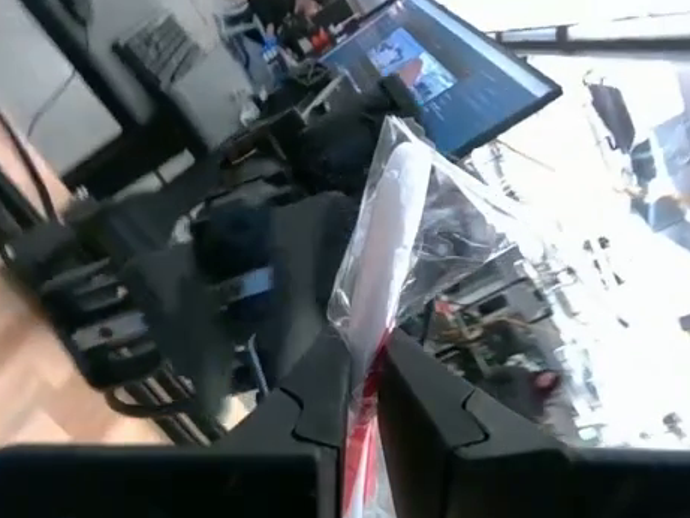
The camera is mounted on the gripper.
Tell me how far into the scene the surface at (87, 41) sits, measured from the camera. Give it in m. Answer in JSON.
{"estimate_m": 0.837}

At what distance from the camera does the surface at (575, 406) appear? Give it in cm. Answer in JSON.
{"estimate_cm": 469.0}

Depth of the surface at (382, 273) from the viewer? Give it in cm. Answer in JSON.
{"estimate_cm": 9.6}

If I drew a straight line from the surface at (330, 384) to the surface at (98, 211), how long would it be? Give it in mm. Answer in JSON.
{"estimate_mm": 526}

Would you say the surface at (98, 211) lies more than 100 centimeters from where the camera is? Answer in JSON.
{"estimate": false}

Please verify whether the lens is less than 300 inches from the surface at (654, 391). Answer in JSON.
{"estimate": true}

